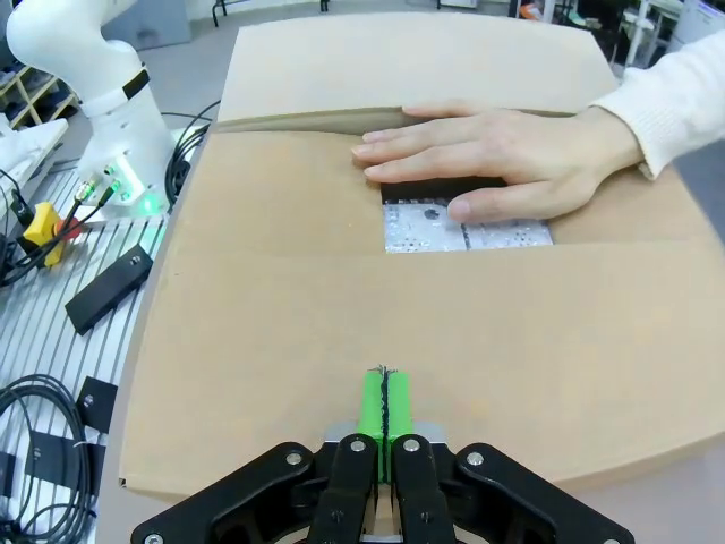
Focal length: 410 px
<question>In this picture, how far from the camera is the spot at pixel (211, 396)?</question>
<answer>0.154m.</answer>
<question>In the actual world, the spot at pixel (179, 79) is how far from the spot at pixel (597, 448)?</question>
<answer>2.928m.</answer>
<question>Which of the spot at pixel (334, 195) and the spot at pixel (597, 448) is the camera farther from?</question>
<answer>The spot at pixel (334, 195).</answer>
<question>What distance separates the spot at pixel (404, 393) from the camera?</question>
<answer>0.124m.</answer>
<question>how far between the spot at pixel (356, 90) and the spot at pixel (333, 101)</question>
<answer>0.019m.</answer>
